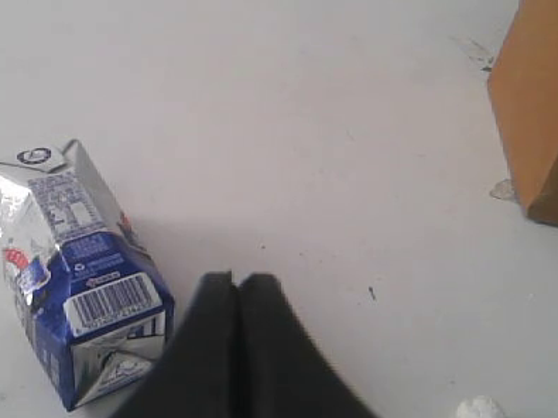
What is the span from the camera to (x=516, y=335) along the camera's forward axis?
1.091 ft

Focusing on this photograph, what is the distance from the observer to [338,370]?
299 millimetres

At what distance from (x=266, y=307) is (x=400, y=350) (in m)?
0.222

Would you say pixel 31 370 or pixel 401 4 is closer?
pixel 31 370

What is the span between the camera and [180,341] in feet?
0.306

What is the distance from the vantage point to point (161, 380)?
84 millimetres

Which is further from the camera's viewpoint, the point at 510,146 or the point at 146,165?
the point at 510,146

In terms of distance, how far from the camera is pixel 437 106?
0.470m

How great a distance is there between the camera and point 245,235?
1.141ft

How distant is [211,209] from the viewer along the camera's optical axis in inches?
14.06

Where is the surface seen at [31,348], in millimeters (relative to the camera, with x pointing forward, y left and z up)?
(280, 99, -55)

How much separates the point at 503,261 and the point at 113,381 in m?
0.207

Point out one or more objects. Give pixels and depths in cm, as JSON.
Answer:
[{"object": "small blue-white carton", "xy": [79, 276], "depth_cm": 24.9}]

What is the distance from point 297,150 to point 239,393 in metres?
0.319

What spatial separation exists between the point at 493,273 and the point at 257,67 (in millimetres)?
208

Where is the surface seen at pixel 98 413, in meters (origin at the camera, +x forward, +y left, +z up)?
(0.265, 0.068, -0.075)

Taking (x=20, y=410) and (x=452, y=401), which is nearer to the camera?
(x=20, y=410)

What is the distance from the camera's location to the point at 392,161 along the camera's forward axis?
1.363 ft
